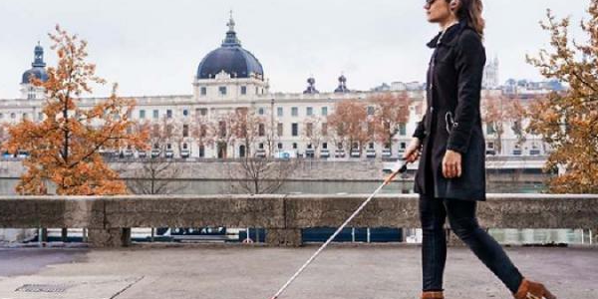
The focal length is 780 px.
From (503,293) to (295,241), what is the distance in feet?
12.4

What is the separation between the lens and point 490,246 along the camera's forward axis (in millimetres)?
4846

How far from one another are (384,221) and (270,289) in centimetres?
325

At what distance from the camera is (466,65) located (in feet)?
15.7

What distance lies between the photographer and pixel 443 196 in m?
4.76

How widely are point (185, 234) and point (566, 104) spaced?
67.1ft

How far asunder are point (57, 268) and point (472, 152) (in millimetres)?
4892

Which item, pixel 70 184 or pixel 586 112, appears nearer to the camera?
pixel 586 112

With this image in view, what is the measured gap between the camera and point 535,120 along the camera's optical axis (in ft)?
80.3

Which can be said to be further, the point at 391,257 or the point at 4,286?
the point at 391,257

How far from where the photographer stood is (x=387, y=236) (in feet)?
103

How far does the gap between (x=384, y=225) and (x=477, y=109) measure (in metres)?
4.77

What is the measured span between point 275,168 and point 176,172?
10058mm

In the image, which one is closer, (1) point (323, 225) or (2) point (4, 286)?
(2) point (4, 286)

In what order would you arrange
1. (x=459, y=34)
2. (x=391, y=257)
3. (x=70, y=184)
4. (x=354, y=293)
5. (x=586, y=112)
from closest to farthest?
(x=459, y=34) → (x=354, y=293) → (x=391, y=257) → (x=586, y=112) → (x=70, y=184)

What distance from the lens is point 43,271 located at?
774 cm

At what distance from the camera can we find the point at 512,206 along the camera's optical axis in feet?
30.9

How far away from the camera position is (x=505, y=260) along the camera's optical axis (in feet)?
15.9

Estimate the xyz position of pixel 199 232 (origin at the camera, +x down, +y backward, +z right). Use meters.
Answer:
(4.29, -40.02, -5.12)

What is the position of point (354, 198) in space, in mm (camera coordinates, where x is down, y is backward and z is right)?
(598, -9497, 669)

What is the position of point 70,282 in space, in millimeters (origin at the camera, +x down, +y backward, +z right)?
(1195, -6926, -2053)

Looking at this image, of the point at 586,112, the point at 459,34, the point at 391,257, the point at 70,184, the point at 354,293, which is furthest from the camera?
the point at 70,184

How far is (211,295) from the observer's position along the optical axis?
624 cm
